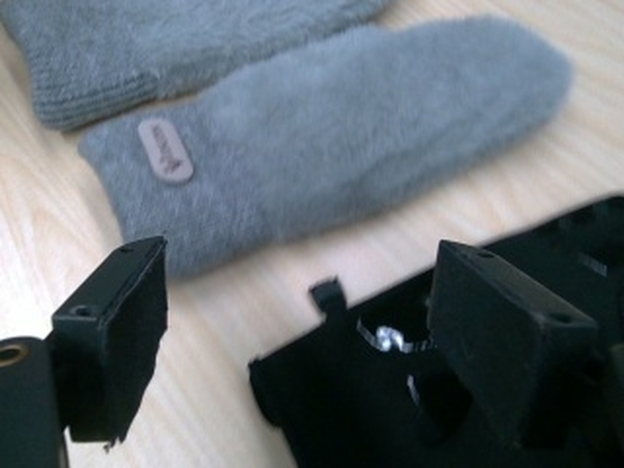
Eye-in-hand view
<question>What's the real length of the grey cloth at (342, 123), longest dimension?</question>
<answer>21.3 centimeters.</answer>
